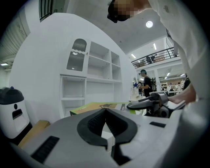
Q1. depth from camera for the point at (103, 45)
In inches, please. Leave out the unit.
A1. 44.8

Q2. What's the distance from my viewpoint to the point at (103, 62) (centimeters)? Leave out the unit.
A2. 80.6

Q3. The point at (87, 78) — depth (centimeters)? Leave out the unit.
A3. 62.4

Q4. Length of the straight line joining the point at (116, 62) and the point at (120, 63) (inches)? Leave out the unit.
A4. 4.4

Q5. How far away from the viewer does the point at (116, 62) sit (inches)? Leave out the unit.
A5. 43.2

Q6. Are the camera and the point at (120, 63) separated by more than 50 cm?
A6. Yep.

